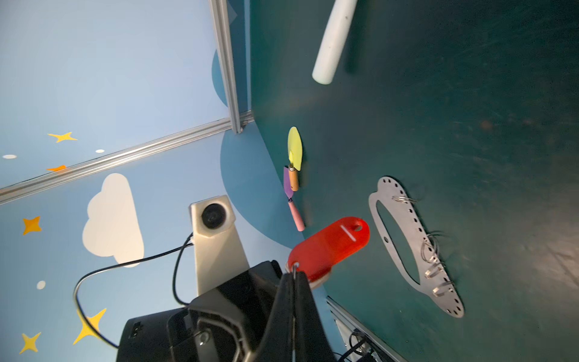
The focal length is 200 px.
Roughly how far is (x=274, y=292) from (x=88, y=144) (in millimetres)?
802

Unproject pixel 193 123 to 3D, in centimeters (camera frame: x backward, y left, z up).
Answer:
(-77.3, 37.3, 14.9)

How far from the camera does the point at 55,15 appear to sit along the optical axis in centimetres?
36.6

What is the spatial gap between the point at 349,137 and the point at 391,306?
0.267m

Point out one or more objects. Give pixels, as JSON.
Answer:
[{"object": "keys", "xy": [328, 247]}, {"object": "keyring", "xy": [412, 233]}]

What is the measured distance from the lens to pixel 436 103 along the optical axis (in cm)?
15.9

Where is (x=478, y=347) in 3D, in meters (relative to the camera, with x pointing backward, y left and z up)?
(-0.201, -0.185, -0.169)

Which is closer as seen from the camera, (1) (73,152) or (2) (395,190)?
(2) (395,190)

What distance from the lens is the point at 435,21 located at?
0.463 ft

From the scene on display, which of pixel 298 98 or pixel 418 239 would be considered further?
pixel 298 98

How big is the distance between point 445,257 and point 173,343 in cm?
24.5

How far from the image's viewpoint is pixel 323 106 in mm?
316

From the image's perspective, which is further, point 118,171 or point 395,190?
point 118,171

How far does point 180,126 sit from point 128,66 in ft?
0.900

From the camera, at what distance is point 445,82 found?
14.8cm

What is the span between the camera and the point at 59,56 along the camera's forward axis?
1.369ft

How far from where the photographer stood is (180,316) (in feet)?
0.509

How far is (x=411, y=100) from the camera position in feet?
0.581
